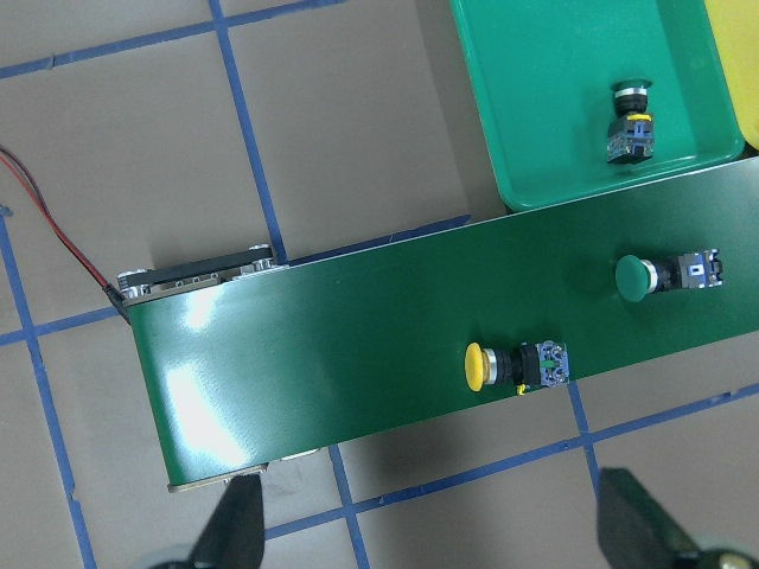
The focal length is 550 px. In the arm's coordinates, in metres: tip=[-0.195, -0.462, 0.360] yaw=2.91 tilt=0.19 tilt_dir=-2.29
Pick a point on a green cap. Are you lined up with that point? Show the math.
Green cap: at (633, 277)
Where the gripper would land: (370, 377)
Gap right in the image ≈ 0.215 m
Gap up in the image ≈ 0.076 m
Image right, in the arm's axes = (cos(yaw), sin(yaw)) = (cos(2.91), sin(2.91)) = (-0.973, 0.230)
Image up, in the arm's axes = (-sin(yaw), cos(yaw)) = (-0.230, -0.973)
Move = gap right * image right + gap up * image up = 0.215 * (-0.973, 0.230) + 0.076 * (-0.230, -0.973) = (-0.227, -0.024) m
Target = tip + move = (-0.195, -0.462) + (-0.227, -0.024) = (-0.422, -0.486) m
Distance to move = sqrt((-0.227)^2 + (-0.024)^2) = 0.228 m
Lined up (within 0.02 m)? 0.228 >= 0.02, so no
